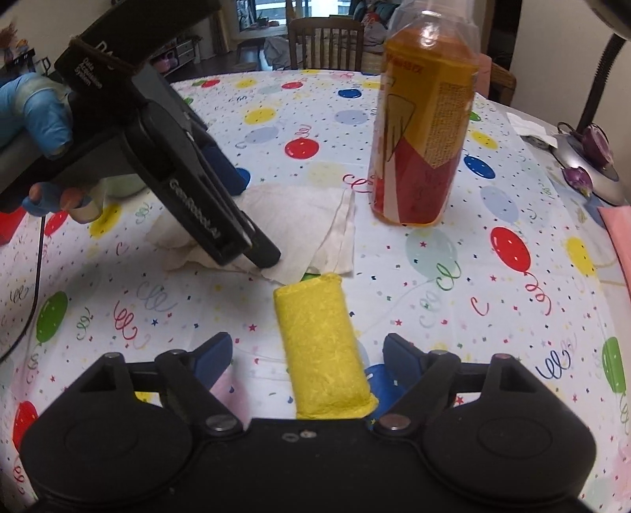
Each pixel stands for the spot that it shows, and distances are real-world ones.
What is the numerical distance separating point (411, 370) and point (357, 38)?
1832 millimetres

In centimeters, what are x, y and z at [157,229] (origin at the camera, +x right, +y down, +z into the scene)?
(-13.9, -3.7, 24.1)

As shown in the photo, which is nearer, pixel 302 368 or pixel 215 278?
pixel 302 368

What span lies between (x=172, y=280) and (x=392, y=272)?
0.538 feet

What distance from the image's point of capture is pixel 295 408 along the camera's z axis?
15.2 centimetres

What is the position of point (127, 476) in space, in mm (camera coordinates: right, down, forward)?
(-33, 37, 35)

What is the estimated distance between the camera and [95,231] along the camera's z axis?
0.813ft

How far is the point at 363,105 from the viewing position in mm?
386

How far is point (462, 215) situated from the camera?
0.790 feet

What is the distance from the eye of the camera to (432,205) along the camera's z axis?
0.701ft

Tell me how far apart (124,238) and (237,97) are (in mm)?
328

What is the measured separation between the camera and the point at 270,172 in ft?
0.926

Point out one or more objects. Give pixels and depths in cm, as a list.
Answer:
- counter (493,316): 18.1 cm
- yellow cloth (324,351): 15.0 cm

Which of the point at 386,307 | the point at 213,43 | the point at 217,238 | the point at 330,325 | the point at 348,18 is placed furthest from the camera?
the point at 213,43

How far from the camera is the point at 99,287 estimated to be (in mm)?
205

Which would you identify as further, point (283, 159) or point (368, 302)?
point (283, 159)

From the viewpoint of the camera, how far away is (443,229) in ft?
0.757

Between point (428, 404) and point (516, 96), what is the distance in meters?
1.131
